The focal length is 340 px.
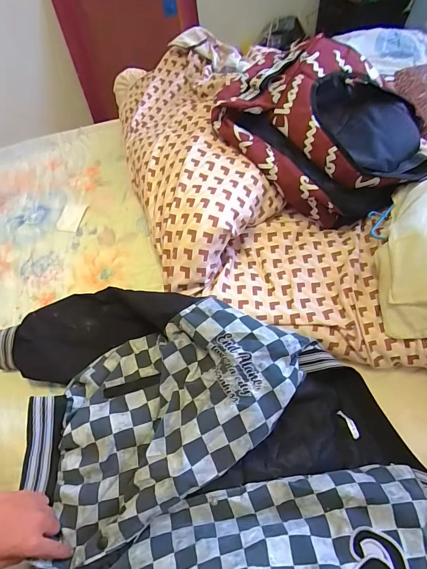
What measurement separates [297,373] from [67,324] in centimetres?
44.9

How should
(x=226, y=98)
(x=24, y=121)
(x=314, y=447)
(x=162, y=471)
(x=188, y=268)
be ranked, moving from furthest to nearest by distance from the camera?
(x=24, y=121), (x=226, y=98), (x=188, y=268), (x=314, y=447), (x=162, y=471)

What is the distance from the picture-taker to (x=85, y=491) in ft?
1.634

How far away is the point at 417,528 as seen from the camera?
435mm

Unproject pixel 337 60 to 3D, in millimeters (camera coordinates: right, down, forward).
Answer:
(249, -449, 688)

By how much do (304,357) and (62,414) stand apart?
410 mm

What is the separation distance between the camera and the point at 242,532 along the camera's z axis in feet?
1.491

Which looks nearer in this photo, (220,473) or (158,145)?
(220,473)

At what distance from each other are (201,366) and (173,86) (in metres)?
0.831

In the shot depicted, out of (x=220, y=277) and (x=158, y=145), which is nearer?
(x=220, y=277)

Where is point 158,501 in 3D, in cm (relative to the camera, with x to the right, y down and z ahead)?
(-7.7, 30.3, 46.4)

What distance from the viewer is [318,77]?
686 millimetres

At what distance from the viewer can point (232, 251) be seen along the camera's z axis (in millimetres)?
687

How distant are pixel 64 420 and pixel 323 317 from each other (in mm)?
471

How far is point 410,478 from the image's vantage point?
47.3 cm

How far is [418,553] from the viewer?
0.425m

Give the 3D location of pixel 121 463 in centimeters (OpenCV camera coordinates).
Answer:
(-14.2, 27.5, 51.4)

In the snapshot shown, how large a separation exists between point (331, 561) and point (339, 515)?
5.5cm

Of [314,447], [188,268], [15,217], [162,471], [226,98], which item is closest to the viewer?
[162,471]

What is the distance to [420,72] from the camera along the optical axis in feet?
3.164

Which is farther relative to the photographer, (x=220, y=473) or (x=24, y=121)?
(x=24, y=121)

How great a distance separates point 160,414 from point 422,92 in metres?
1.054

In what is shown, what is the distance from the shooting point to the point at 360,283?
626 mm
